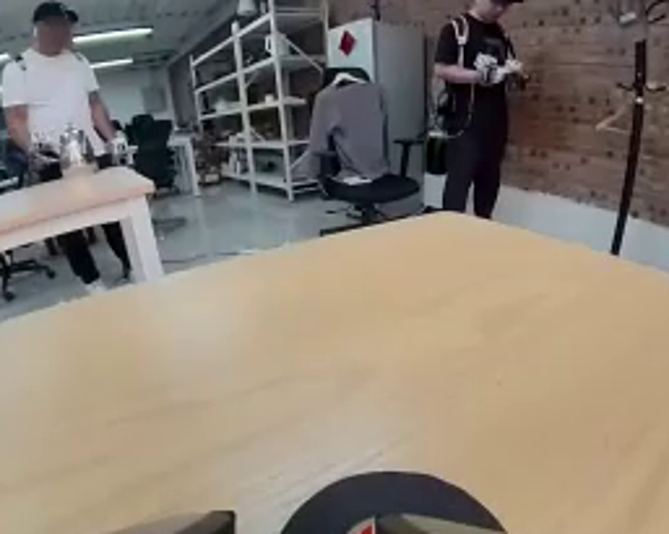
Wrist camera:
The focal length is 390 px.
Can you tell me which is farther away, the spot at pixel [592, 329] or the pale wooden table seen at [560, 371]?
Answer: The spot at pixel [592, 329].
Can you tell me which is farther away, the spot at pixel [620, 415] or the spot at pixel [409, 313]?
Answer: The spot at pixel [409, 313].
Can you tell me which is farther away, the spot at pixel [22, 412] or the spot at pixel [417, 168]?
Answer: The spot at pixel [417, 168].
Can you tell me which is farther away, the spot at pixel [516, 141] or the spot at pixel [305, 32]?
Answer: The spot at pixel [305, 32].
